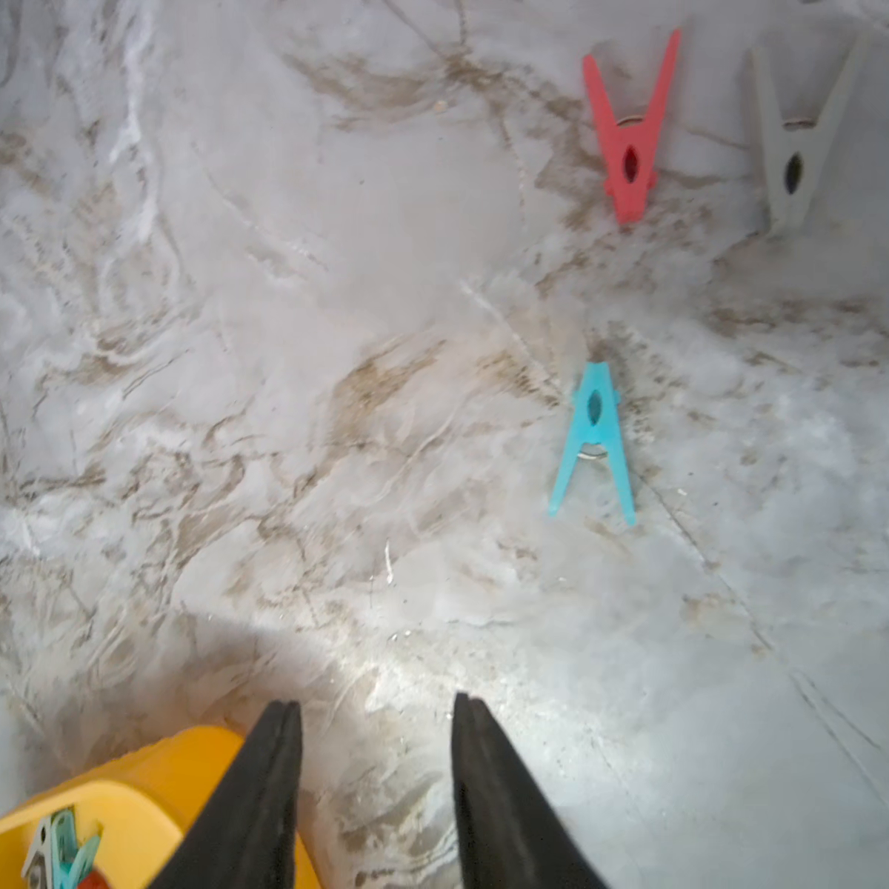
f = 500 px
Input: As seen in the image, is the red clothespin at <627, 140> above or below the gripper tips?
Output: Above.
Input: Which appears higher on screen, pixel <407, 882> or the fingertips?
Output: The fingertips.
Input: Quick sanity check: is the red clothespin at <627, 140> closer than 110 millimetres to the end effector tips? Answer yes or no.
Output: No.
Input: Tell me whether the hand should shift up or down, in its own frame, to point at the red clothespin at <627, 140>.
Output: Up.
